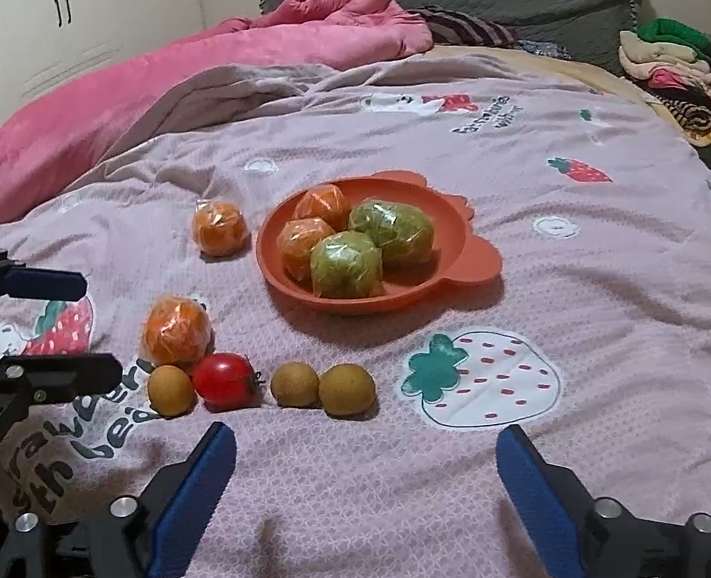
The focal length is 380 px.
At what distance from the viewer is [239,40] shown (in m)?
0.57

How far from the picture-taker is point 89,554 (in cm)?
4.8

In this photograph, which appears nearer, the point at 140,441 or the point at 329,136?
the point at 140,441

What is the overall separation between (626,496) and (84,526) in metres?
0.19

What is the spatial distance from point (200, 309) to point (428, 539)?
0.545ft

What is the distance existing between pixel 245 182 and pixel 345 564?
0.29 metres

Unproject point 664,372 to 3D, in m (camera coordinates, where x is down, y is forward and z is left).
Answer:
(0.042, 0.162, -0.178)

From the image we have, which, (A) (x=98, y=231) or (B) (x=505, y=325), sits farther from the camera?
(A) (x=98, y=231)

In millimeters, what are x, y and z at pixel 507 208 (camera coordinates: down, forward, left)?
(-65, 274, -116)

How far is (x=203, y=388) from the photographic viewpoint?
17.5 centimetres

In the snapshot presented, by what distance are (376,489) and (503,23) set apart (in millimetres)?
2078

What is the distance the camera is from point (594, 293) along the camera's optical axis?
0.667 ft

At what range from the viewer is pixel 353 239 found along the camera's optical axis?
20.0cm

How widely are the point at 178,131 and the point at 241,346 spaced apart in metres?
0.40

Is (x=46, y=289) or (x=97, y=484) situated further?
(x=46, y=289)

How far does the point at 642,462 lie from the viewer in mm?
126

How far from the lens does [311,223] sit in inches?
9.26

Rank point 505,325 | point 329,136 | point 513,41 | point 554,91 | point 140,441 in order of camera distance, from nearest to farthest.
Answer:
point 140,441 < point 505,325 < point 329,136 < point 554,91 < point 513,41

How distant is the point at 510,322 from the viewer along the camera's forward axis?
0.624 feet

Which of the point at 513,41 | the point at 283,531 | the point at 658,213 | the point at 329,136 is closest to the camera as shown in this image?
the point at 283,531

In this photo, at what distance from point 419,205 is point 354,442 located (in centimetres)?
18.1

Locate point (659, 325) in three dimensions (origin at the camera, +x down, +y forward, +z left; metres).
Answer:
(0.017, 0.189, -0.197)

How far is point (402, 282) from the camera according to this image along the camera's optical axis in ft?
0.73
